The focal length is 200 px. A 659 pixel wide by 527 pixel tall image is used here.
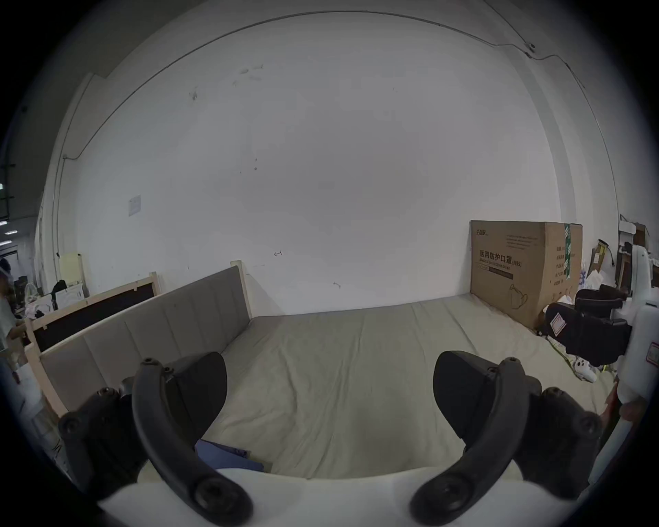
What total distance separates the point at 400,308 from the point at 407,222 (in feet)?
1.678

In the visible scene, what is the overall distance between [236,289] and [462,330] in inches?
47.72

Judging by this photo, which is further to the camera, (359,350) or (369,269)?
(369,269)

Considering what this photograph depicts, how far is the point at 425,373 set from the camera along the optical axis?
0.539 m

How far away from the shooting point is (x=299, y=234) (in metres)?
1.128

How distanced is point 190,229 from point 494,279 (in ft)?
6.551

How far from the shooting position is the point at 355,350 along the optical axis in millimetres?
745

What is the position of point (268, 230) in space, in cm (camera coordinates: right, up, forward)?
(-37.2, 20.8, 113.0)

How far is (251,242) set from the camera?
3.763ft

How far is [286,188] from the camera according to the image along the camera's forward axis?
1082mm

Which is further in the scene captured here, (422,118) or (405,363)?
(422,118)

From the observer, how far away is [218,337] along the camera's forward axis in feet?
2.590

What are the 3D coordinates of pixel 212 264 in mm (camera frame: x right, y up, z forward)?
(-801, 3, 1183)

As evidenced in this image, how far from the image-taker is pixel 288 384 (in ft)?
1.887

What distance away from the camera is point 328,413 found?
441 mm

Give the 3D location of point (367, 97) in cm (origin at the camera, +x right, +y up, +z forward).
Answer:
(24.3, 107.9, 94.3)

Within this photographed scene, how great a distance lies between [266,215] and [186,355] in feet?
2.829

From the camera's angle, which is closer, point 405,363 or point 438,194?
point 405,363

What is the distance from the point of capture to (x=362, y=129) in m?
0.992

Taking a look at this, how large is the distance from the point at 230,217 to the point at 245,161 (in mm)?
375

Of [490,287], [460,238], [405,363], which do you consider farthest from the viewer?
[460,238]

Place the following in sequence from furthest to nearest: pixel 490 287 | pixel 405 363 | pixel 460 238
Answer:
pixel 460 238 → pixel 490 287 → pixel 405 363

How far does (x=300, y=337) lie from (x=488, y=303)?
1.117 m
